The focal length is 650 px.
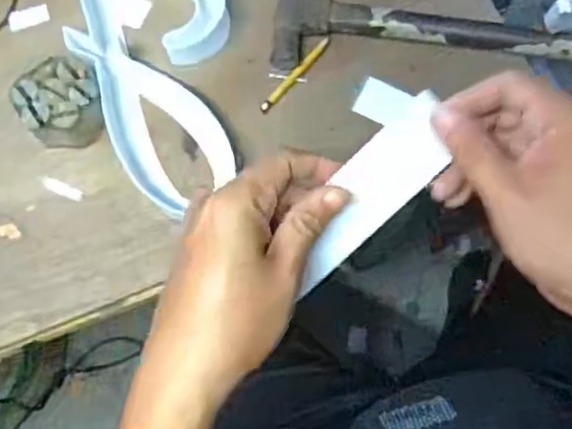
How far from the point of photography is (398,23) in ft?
1.935

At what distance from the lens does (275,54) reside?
1.954ft

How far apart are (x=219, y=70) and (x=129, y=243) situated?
183 mm

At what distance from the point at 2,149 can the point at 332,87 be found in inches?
12.26

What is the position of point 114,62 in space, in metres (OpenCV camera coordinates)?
(-0.166, -0.148, 0.622)

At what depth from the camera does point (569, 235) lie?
1.004ft

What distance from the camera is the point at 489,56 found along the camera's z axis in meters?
0.601

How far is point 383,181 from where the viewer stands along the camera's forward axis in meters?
0.584

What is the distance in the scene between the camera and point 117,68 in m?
0.619

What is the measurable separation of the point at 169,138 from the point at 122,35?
0.377 ft

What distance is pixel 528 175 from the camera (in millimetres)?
312

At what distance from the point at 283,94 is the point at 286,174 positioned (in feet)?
0.885

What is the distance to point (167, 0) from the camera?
24.72 inches

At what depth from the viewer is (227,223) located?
0.325m

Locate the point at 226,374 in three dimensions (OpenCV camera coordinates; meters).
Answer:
(-0.028, 0.075, 0.315)

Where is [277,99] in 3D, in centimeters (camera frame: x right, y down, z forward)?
(-0.8, -10.9, 60.3)
